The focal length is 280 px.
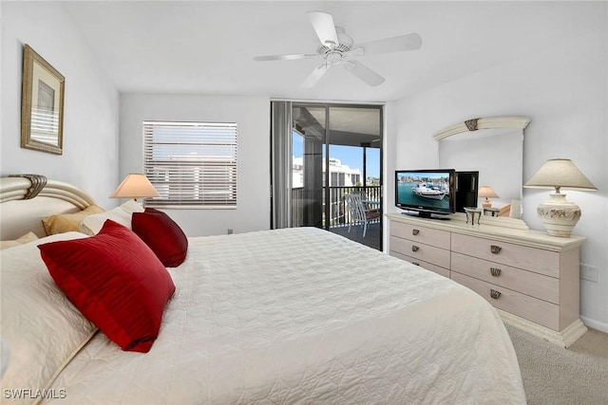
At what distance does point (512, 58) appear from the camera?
8.93 feet

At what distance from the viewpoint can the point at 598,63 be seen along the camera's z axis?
7.43ft

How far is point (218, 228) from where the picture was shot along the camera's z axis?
3.97 m

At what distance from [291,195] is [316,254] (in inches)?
97.7

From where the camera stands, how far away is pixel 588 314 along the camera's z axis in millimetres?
2312

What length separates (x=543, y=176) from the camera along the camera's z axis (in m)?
2.27

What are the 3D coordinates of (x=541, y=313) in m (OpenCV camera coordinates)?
(1.83, 0.86, 2.16)

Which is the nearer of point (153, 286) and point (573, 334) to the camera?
point (153, 286)

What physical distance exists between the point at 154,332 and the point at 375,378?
0.72 m

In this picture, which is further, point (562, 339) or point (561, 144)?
point (561, 144)

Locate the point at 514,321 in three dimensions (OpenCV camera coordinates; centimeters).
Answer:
(174, 98, 231)

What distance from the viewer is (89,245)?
936mm

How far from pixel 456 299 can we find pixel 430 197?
2.25 metres

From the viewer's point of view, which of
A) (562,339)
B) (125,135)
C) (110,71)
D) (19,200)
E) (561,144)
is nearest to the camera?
(19,200)

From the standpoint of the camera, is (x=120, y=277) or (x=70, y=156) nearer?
(x=120, y=277)

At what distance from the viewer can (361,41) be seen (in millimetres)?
2445

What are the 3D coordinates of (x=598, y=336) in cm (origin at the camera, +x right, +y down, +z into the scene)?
(230, 104, 218)

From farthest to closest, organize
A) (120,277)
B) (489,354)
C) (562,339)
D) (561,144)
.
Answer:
1. (561,144)
2. (562,339)
3. (489,354)
4. (120,277)

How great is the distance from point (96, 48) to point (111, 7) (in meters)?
0.77

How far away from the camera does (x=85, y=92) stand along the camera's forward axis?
2.52 m

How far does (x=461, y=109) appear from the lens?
10.8 feet

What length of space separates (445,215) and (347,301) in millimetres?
2612

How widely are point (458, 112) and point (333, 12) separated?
209 centimetres
